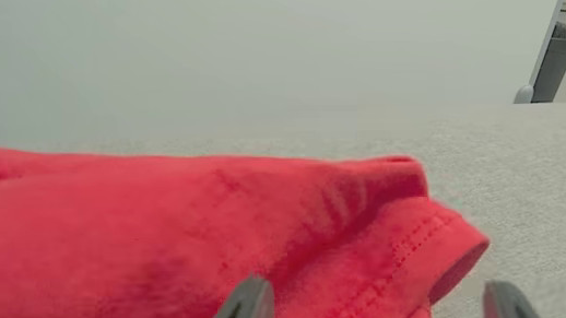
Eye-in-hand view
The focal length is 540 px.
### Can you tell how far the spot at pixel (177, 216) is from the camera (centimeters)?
It's 15.6 cm away.

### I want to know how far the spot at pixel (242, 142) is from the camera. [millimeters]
379 mm from the camera.

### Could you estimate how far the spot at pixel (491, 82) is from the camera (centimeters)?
Its depth is about 101.8 cm.

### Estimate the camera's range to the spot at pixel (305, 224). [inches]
Roughly 6.7 in from the viewpoint.

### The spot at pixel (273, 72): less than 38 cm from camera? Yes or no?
No

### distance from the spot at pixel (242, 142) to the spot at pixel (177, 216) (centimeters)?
About 22.4 cm.

